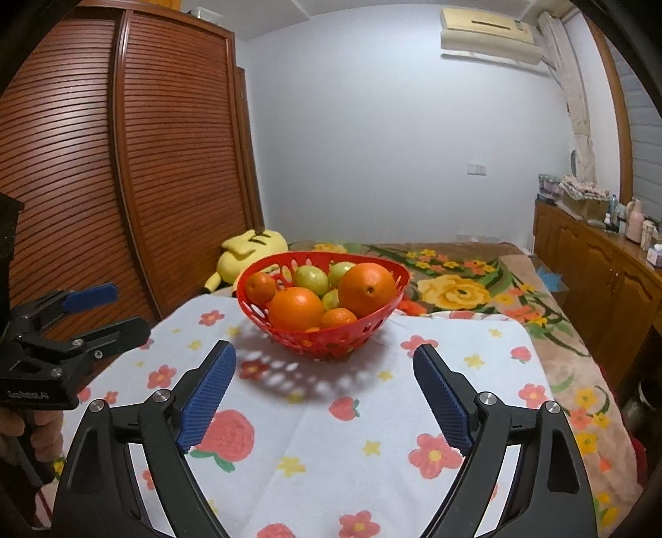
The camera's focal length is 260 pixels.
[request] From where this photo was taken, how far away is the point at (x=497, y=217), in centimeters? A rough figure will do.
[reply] 177 cm
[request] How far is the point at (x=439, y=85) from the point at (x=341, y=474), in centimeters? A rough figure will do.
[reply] 229 cm
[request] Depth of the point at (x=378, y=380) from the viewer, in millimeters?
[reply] 296 mm
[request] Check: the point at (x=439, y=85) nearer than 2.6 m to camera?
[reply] yes
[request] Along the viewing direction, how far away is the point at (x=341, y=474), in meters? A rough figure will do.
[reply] 0.19 m
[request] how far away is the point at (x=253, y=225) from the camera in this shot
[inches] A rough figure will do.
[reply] 54 in
